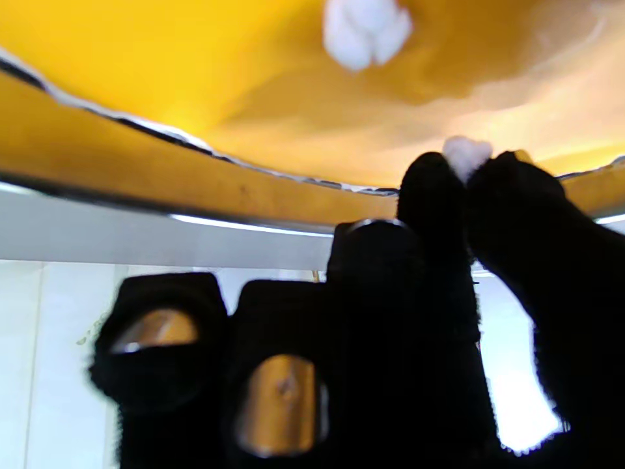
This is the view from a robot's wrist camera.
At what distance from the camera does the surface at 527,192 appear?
around 7.1 cm

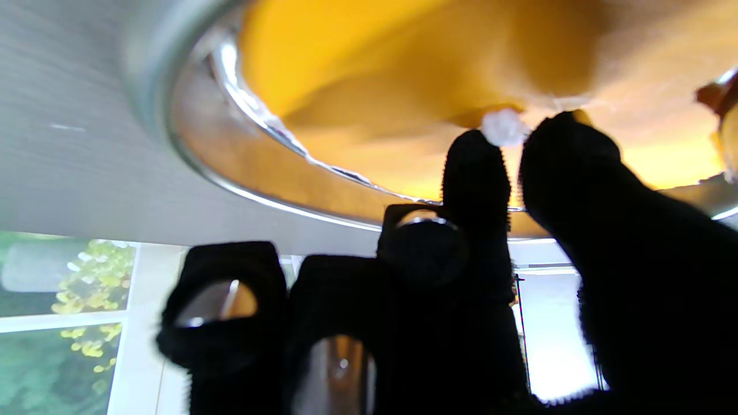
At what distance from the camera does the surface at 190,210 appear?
around 19.5 cm

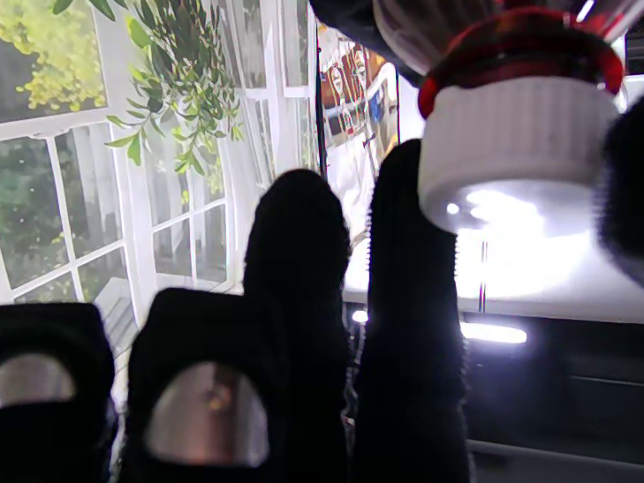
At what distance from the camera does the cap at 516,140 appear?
around 8.4 cm

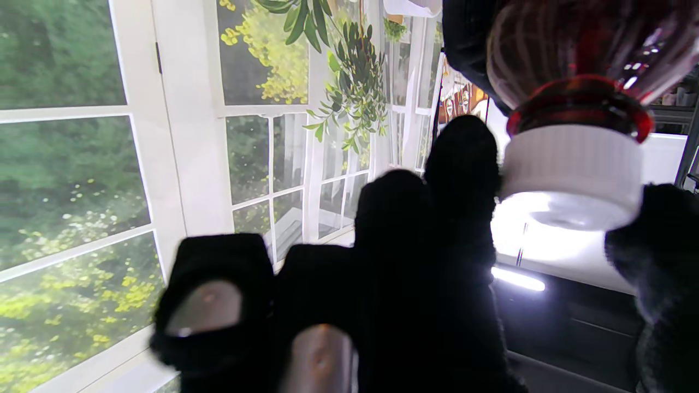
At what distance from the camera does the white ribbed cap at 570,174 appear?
around 9.1 cm

